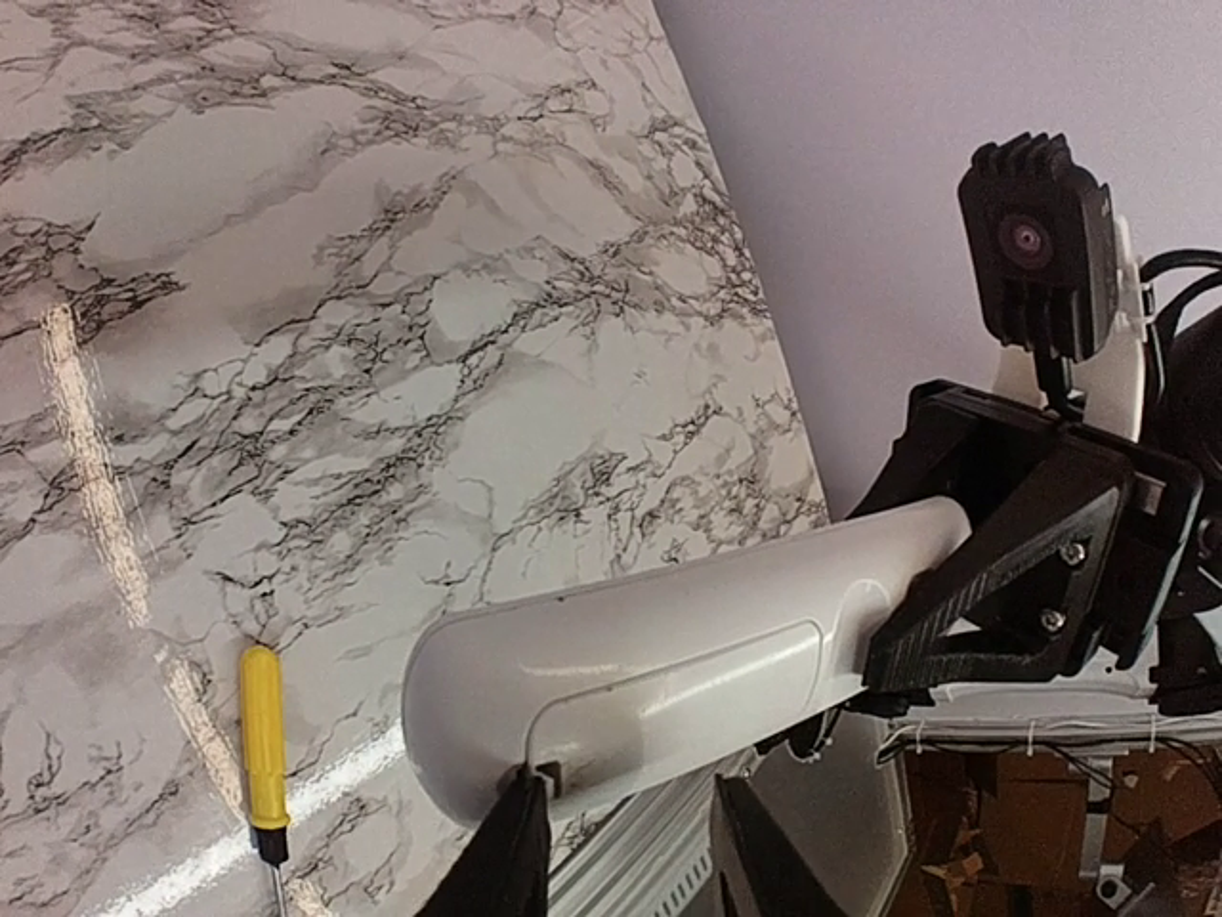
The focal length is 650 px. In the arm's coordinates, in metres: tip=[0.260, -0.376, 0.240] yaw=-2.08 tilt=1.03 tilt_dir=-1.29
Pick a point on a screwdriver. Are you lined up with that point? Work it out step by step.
Screwdriver: at (260, 667)
Going straight down, the gripper lands at: (590, 798)
Gap right in the image: about 0.007 m (as if seen from straight overhead; perspective puts the point's pixel left of the landing spot)
Gap up in the image: about 0.007 m
Image right, in the arm's axes = (cos(yaw), sin(yaw)) = (cos(-2.08), sin(-2.08)) = (-0.487, -0.873)
Image up, in the arm's axes = (-sin(yaw), cos(yaw)) = (0.873, -0.487)
Move = gap right * image right + gap up * image up = 0.007 * (-0.487, -0.873) + 0.007 * (0.873, -0.487) = (0.003, -0.010) m
Goal = tip + move = (0.260, -0.376) + (0.003, -0.010) = (0.263, -0.386) m
Length of the move = sqrt(0.003^2 + (-0.010)^2) = 0.010 m
Lined up (within 0.02 m)? 0.010 < 0.02, so yes
